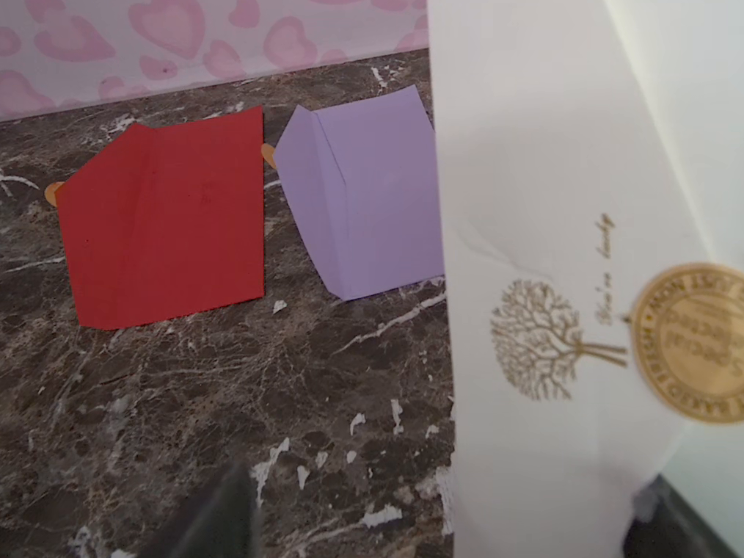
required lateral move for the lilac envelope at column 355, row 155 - Left.
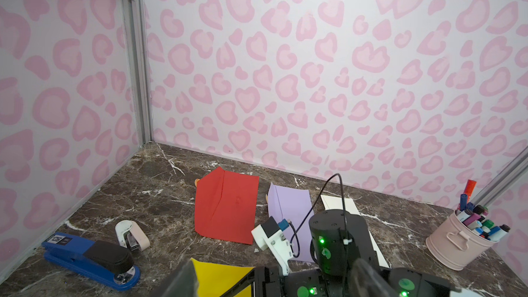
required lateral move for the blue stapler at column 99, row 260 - Left.
